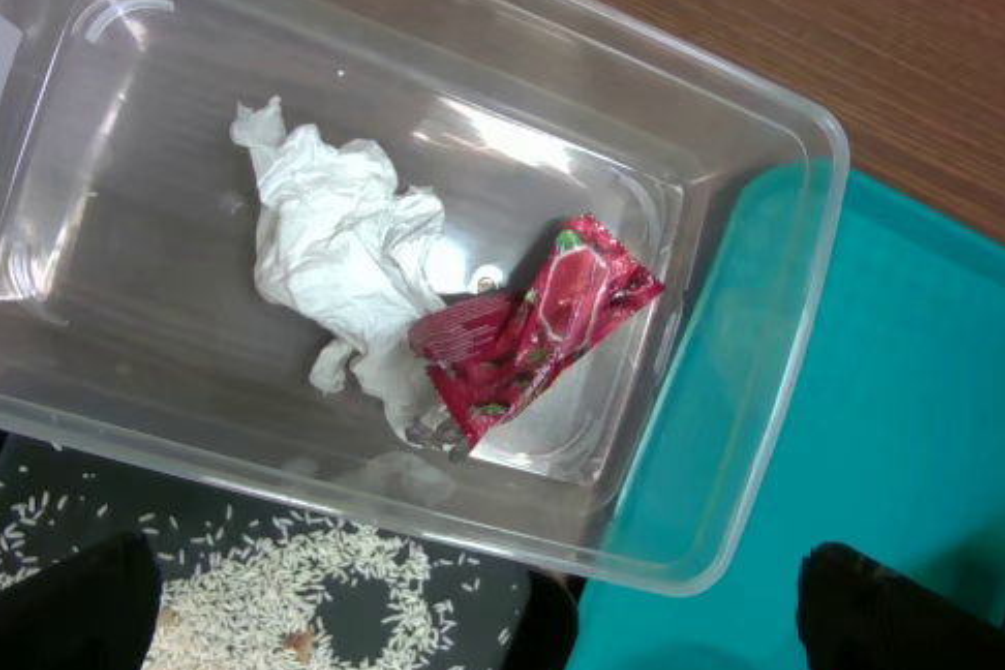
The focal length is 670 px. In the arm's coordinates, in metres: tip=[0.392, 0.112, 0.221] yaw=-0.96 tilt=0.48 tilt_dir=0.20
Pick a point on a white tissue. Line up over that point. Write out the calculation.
White tissue: at (344, 234)
Spot straight below the gripper: (385, 399)
Offset right in the image ≈ -0.018 m
Offset up in the image ≈ 0.068 m
Image right, in the arm's axes = (cos(yaw), sin(yaw)) = (cos(-0.96), sin(-0.96)) = (0.574, -0.819)
Image up, in the arm's axes = (-sin(yaw), cos(yaw)) = (0.819, 0.574)
Move = offset right × image right + offset up × image up = -0.018 × (0.574, -0.819) + 0.068 × (0.819, 0.574) = (0.045, 0.054) m
Goal = tip + move = (0.392, 0.112) + (0.045, 0.054) = (0.437, 0.166) m
Length of the move = √(0.045² + 0.054²) = 0.070 m
Already lined up (within 0.02 m)? 0.070 ≥ 0.02, so no
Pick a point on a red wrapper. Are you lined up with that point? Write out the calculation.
Red wrapper: at (501, 342)
Spot straight below the gripper: (385, 399)
Offset right in the image ≈ 0.048 m
Offset up in the image ≈ 0.026 m
Image right, in the arm's axes = (cos(yaw), sin(yaw)) = (cos(-0.96), sin(-0.96)) = (0.574, -0.819)
Image up, in the arm's axes = (-sin(yaw), cos(yaw)) = (0.819, 0.574)
Move = offset right × image right + offset up × image up = 0.048 × (0.574, -0.819) + 0.026 × (0.819, 0.574) = (0.049, -0.024) m
Goal = tip + move = (0.392, 0.112) + (0.049, -0.024) = (0.441, 0.088) m
Length of the move = √(0.049² + (-0.024)²) = 0.055 m
Lined up (within 0.02 m)? 0.055 ≥ 0.02, so no
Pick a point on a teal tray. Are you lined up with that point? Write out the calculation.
Teal tray: at (968, 387)
Spot straight below the gripper: (385, 399)
Offset right in the image ≈ 0.335 m
Offset up in the image ≈ 0.000 m
Image right, in the arm's axes = (cos(yaw), sin(yaw)) = (cos(-0.96), sin(-0.96)) = (0.574, -0.819)
Image up, in the arm's axes = (-sin(yaw), cos(yaw)) = (0.819, 0.574)
Move = offset right × image right + offset up × image up = 0.335 × (0.574, -0.819) + 0.000 × (0.819, 0.574) = (0.192, -0.274) m
Goal = tip + move = (0.392, 0.112) + (0.192, -0.274) = (0.584, -0.162) m
Length of the move = √(0.192² + (-0.274)²) = 0.335 m
Lined up (within 0.02 m)? 0.335 ≥ 0.02, so no
